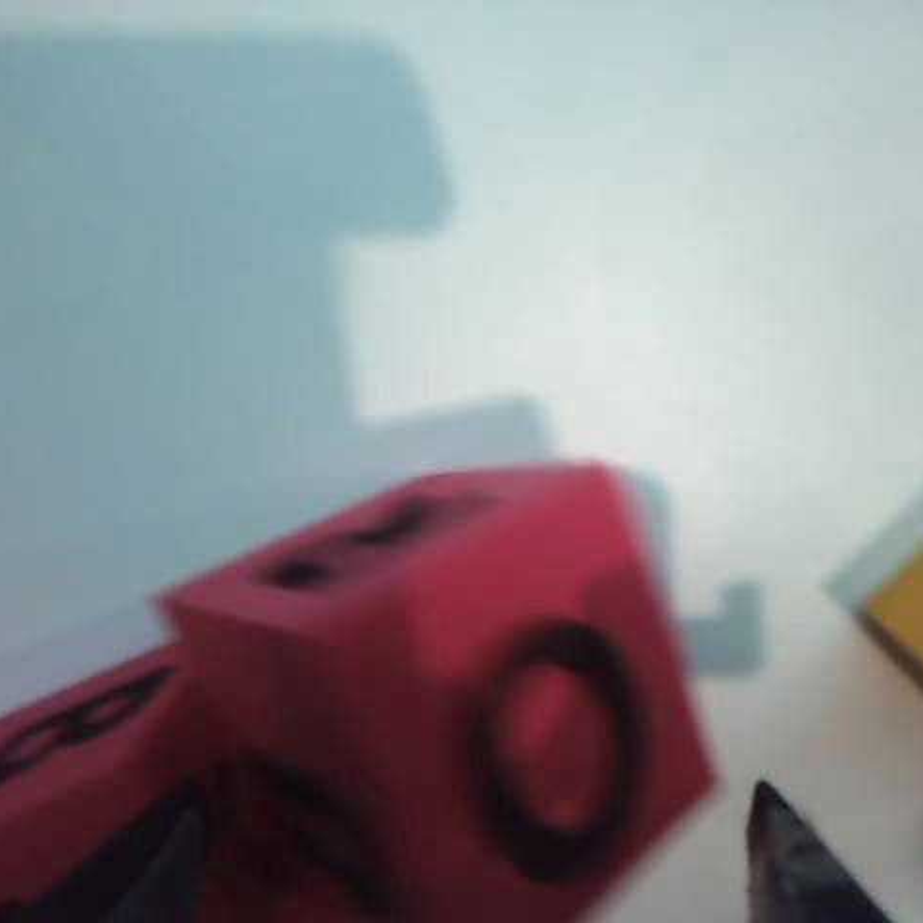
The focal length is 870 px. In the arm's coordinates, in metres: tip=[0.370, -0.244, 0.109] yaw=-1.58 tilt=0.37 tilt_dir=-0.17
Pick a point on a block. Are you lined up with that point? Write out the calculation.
Block: pixel (449, 664)
Going straight down, the gripper lands at: (475, 811)
Offset right in the image ≈ -0.003 m
Offset up in the image ≈ 0.016 m
Image right, in the arm's axes = (cos(yaw), sin(yaw)) = (cos(-1.58), sin(-1.58)) = (-0.009, -1.000)
Image up, in the arm's axes = (-sin(yaw), cos(yaw)) = (1.000, -0.009)
Move = offset right · image right + offset up · image up = -0.003 · (-0.009, -1.000) + 0.016 · (1.000, -0.009) = (0.016, 0.003) m
Goal = tip + move = (0.370, -0.244) + (0.016, 0.003) = (0.386, -0.241) m
Distance to move = √(0.016² + 0.003²) = 0.016 m
Lined up (within 0.02 m)? 0.016 < 0.02, so yes
